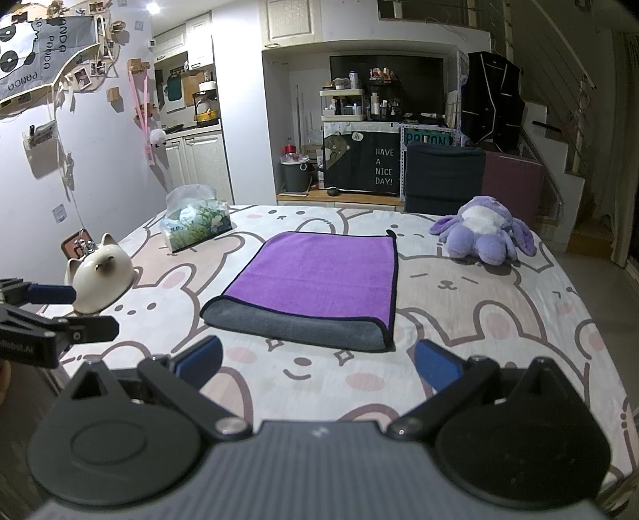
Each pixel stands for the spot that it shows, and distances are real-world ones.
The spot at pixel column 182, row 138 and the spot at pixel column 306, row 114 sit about 1202 mm from each other.
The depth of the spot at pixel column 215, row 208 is 733 mm.
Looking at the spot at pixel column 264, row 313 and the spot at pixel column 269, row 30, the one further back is the spot at pixel column 269, row 30.
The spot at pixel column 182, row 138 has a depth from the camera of 2421 mm.
